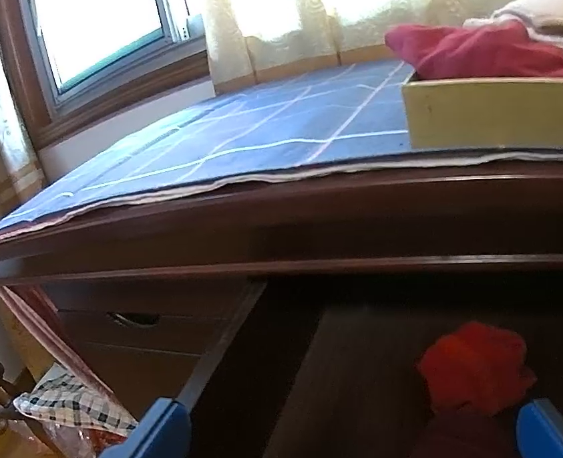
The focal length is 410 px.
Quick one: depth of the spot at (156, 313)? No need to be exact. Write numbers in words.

thirty-five centimetres

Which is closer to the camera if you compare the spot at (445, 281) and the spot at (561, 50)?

the spot at (561, 50)

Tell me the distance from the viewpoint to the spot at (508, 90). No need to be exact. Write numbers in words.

fourteen centimetres

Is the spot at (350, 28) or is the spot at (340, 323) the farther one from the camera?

the spot at (350, 28)

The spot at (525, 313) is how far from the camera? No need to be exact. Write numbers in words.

twenty-six centimetres

